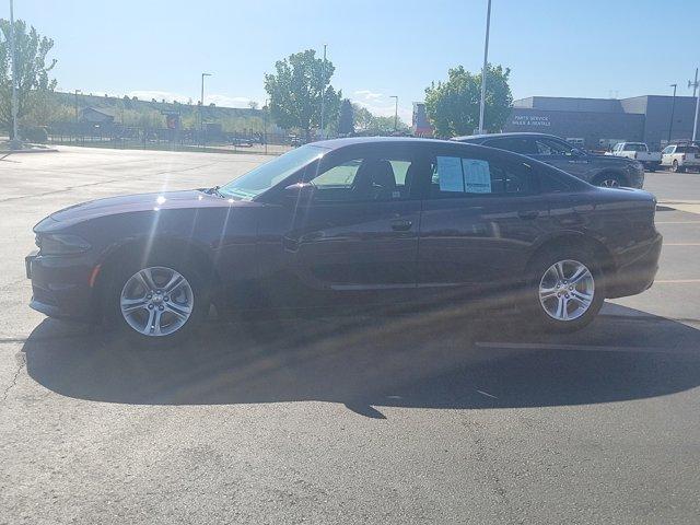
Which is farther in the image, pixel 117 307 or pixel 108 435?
pixel 117 307

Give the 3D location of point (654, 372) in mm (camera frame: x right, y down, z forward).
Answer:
(2320, 837, 5336)

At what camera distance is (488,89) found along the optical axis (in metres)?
57.5

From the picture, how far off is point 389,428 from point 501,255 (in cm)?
236

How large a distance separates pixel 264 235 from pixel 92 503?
2.58m

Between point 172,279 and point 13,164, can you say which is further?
point 13,164

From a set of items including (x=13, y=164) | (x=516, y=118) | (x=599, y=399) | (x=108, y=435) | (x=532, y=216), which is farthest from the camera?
(x=516, y=118)

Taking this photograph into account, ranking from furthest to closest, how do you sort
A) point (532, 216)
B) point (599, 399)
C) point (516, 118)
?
point (516, 118) → point (532, 216) → point (599, 399)

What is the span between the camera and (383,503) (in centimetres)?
328

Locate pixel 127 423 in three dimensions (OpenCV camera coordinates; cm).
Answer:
(-129, 93, 405)

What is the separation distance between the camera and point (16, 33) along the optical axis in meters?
47.4

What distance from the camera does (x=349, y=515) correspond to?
10.4ft

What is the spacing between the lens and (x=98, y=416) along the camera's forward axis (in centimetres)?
415

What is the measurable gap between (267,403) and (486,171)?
2903 millimetres

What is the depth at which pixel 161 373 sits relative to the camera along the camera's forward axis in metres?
4.90

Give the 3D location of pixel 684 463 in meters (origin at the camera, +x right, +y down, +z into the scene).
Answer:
(1.83, 1.10, 3.84)

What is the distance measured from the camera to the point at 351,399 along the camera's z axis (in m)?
4.56

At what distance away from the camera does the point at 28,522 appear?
9.87 feet

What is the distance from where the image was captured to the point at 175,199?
18.6ft

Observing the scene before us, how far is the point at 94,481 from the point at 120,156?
124 ft

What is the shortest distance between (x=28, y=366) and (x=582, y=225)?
4600 mm

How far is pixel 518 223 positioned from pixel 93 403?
3663 mm
